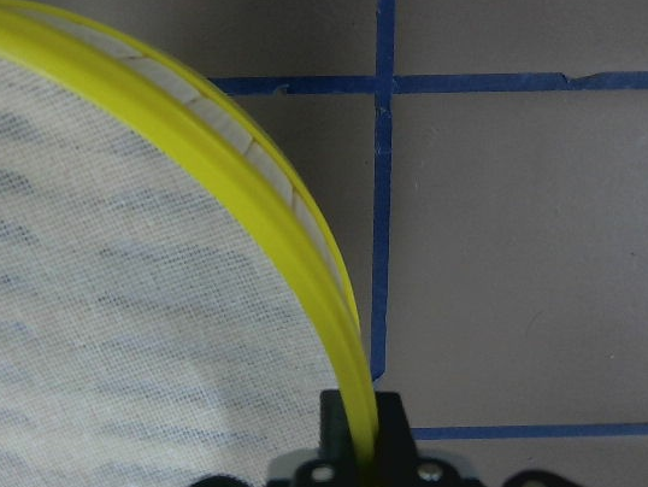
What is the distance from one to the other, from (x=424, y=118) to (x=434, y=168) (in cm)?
3.1

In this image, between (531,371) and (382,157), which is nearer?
(382,157)

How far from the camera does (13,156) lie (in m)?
0.144

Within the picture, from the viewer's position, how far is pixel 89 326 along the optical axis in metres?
0.168

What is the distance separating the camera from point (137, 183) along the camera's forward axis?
0.145 metres

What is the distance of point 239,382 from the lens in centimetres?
16.8

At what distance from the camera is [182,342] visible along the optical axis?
0.547 feet

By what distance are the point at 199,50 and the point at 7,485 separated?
23.1cm

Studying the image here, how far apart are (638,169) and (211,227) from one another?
293 millimetres

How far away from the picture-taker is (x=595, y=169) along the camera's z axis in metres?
0.336

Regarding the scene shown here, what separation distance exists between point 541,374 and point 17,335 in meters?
0.328

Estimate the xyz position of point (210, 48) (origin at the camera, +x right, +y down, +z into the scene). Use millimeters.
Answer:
(-65, -110, 312)

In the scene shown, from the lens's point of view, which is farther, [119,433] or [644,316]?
[644,316]

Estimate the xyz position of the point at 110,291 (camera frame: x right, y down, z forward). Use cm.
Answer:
(-6.2, 1.4, 16.2)

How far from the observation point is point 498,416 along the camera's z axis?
395 millimetres

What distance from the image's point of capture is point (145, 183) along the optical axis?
0.475 ft

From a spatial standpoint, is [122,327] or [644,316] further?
[644,316]

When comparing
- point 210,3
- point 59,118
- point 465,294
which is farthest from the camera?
point 465,294

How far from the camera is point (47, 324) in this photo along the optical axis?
0.552 ft

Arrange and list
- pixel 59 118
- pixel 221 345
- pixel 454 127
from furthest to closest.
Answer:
1. pixel 454 127
2. pixel 221 345
3. pixel 59 118

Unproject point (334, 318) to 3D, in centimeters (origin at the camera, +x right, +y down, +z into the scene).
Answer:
(0.2, 1.7, 12.3)

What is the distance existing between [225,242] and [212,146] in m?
0.044

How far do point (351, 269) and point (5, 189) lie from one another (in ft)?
0.766
